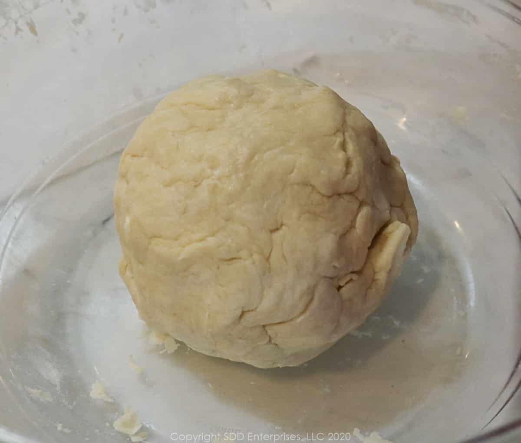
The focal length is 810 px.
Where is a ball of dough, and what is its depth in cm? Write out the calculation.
Location: (260, 218)
Endpoints: (119, 181), (406, 254)
Apparent size = sqrt((406 - 119)^2 + (254 - 181)^2) = 296 px
Real size: about 10.6 cm
Distance = focal length * real size / apparent size = 810 * 10.6 / 296 = 29.0 cm
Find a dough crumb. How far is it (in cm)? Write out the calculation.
Location: (163, 341)
Endpoints: (149, 335), (176, 349)
Apparent size = sqrt((176 - 149)^2 + (349 - 335)^2) = 30 px
Real size: about 1.3 cm
Distance = focal length * real size / apparent size = 810 * 1.3 / 30 = 35.1 cm
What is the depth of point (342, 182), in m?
0.283
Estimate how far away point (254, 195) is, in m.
0.278
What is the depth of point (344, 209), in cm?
28.4
